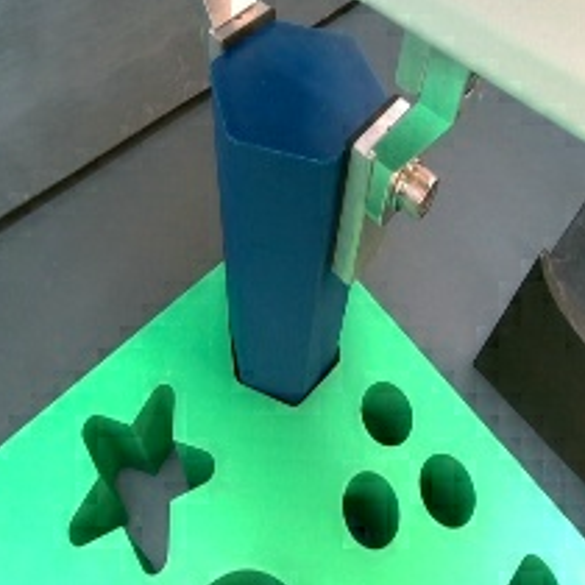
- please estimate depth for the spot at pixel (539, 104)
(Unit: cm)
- about 7 centimetres
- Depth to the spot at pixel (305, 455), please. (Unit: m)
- about 0.17 metres
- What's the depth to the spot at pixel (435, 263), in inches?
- about 11 inches
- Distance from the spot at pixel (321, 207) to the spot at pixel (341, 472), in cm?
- about 9 centimetres
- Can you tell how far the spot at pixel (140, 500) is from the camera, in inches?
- about 8 inches
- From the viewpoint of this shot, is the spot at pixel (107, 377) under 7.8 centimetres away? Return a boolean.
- false
